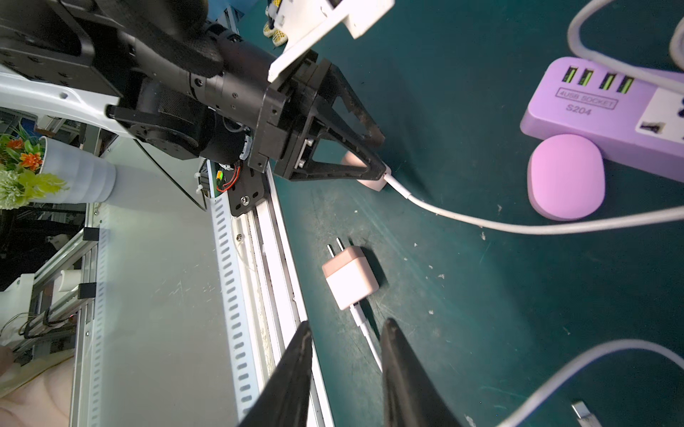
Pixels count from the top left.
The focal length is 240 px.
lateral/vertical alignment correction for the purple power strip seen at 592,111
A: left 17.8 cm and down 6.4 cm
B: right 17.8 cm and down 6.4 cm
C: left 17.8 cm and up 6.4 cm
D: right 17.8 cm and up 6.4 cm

D

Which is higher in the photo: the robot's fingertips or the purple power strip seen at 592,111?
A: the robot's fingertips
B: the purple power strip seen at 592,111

B

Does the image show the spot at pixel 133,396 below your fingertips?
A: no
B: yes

B

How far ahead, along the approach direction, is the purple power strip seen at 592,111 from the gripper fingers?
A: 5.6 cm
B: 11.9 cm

B

